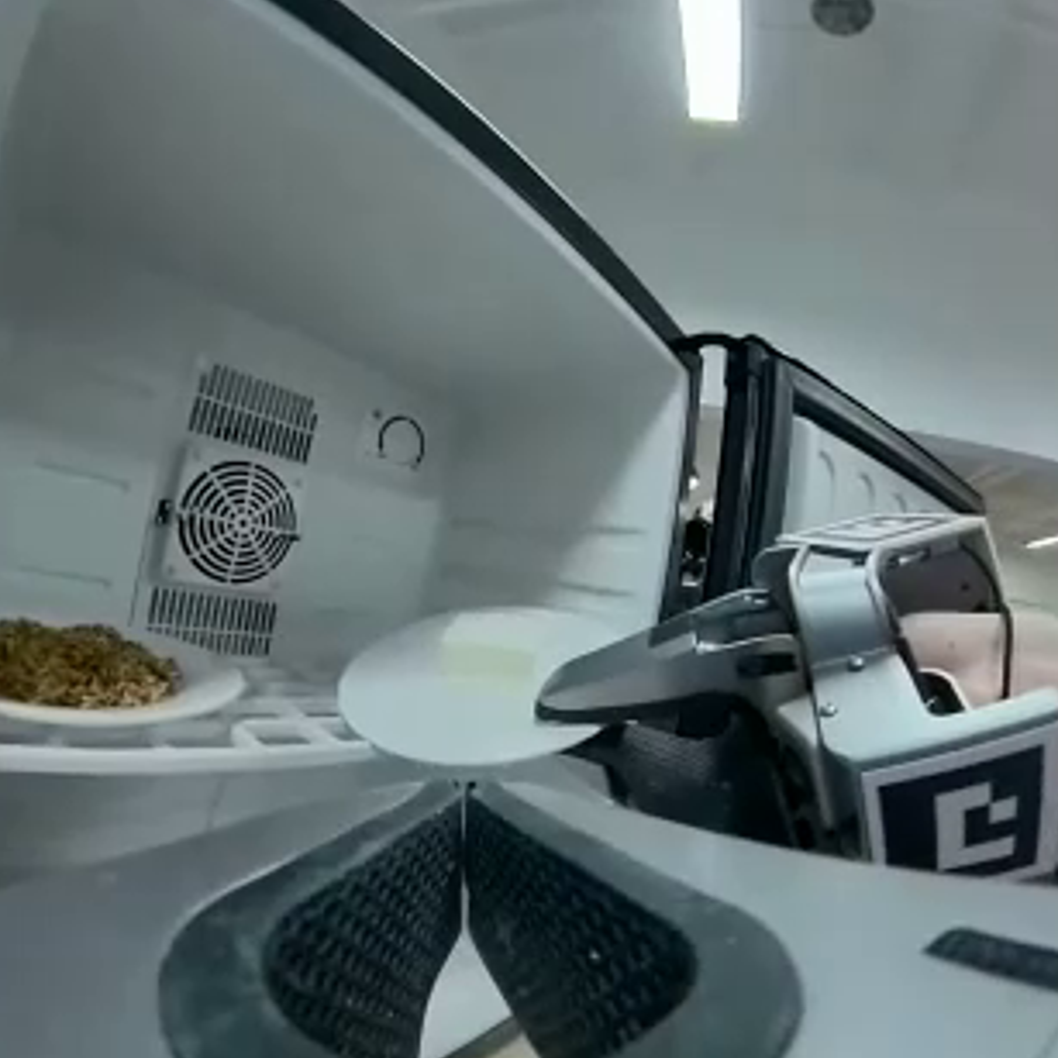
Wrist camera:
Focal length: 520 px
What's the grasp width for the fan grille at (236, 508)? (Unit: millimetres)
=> about 77 millimetres
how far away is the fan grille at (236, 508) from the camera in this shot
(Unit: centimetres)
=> about 31.9 centimetres
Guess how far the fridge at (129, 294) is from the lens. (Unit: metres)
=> about 0.266 metres
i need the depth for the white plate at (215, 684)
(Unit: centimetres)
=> about 20.6 centimetres
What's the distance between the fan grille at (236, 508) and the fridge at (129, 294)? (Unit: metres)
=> about 0.148 metres
